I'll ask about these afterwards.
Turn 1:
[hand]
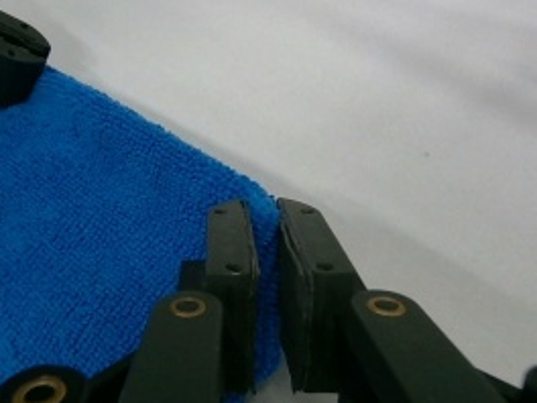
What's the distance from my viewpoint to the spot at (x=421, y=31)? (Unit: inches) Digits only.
6.3
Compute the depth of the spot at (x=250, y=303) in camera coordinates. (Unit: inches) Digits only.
3.0
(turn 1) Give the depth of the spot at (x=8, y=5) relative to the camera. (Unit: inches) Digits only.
8.2
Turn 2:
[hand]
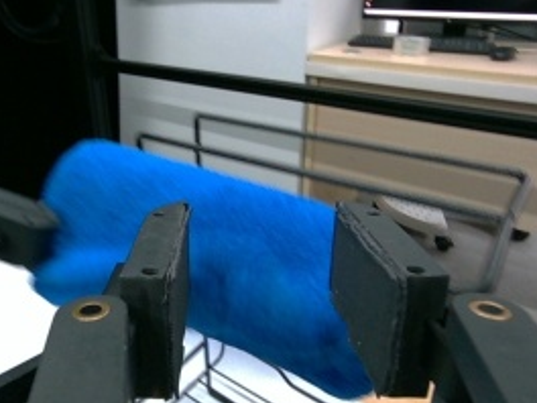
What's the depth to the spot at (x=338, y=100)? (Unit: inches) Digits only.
42.4
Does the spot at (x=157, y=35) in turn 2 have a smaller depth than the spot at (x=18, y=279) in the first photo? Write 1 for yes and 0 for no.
0
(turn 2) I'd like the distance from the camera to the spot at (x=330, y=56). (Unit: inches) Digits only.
54.0
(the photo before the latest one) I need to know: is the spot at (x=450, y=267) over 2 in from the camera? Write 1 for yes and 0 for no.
1
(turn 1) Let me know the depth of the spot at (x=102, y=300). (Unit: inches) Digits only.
4.0
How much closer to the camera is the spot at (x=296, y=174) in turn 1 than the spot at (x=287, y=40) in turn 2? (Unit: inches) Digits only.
49.6
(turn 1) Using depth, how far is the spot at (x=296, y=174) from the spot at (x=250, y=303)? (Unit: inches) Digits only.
2.7
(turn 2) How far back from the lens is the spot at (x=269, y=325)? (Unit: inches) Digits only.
6.2
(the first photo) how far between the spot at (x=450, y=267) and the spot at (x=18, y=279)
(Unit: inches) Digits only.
4.4
